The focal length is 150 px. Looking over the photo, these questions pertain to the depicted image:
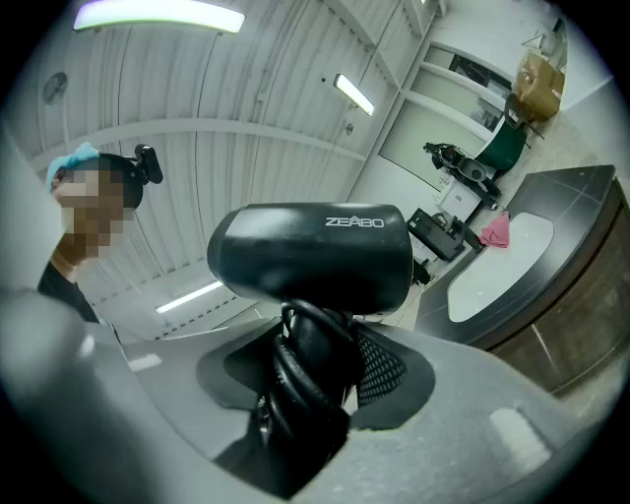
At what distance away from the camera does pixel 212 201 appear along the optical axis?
1595mm

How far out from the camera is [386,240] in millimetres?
70

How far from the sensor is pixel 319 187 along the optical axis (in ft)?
9.985

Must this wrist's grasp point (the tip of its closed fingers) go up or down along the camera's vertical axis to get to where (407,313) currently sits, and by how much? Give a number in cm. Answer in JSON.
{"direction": "down", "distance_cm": 112.1}

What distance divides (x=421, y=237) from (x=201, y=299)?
4491 millimetres

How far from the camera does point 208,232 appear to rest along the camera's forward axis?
6.029 feet

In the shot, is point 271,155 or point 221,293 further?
point 221,293

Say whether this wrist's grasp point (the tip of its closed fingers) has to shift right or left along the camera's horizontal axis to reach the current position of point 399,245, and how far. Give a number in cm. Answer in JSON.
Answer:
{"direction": "right", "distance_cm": 4.9}

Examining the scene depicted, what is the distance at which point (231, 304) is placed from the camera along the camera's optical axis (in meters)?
3.492

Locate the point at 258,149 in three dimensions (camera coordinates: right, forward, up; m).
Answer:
(-0.698, 1.566, 1.197)

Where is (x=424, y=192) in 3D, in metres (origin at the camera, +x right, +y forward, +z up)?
(2.440, 2.782, 1.217)

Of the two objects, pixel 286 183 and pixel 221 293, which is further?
pixel 221 293

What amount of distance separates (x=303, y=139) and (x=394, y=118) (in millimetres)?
2700

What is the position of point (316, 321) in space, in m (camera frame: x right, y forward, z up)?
(0.001, 0.070, -0.038)

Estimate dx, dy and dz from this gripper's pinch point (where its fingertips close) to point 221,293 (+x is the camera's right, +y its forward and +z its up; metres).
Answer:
(-2.157, 2.930, -1.036)

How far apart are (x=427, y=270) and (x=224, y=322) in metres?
4.970

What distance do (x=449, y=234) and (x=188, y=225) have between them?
3793mm

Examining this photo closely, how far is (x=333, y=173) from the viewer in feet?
9.889

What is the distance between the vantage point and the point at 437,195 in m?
2.582

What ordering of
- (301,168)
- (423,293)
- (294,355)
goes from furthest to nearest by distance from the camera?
(301,168) → (423,293) → (294,355)

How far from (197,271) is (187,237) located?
694 millimetres

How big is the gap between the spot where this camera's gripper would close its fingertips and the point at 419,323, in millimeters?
681

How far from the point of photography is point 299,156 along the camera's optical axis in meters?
2.092

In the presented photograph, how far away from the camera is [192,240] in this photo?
1711 millimetres

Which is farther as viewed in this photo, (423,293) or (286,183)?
(286,183)

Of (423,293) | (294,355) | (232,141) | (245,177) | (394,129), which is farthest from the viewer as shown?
(394,129)

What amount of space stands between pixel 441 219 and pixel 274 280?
12.144 ft
